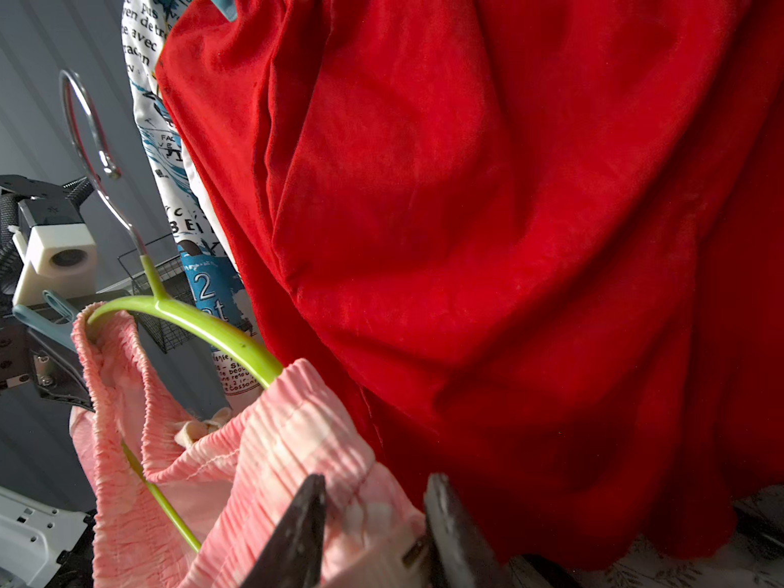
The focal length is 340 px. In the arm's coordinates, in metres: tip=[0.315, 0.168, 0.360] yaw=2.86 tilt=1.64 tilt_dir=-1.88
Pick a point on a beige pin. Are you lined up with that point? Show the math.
Beige pin: pixel (371, 574)
Where the gripper would land if it went straight down: (382, 492)
Gap right in the picture ≈ 0.000 m
Gap up in the picture ≈ -0.025 m
Picture right, in the arm's axes = (cos(yaw), sin(yaw)) = (cos(2.86), sin(2.86)) = (-0.961, 0.278)
Picture up, in the arm's axes = (-sin(yaw), cos(yaw)) = (-0.278, -0.961)
Move = gap right × picture right + gap up × picture up = 0.000 × (-0.961, 0.278) + (-0.025) × (-0.278, -0.961) = (0.007, 0.024) m
Goal = tip + move = (0.315, 0.168) + (0.007, 0.024) = (0.322, 0.192) m
Length of the move = √(0.007² + 0.024²) = 0.025 m
Lined up (within 0.02 m)? 0.025 ≥ 0.02, so no
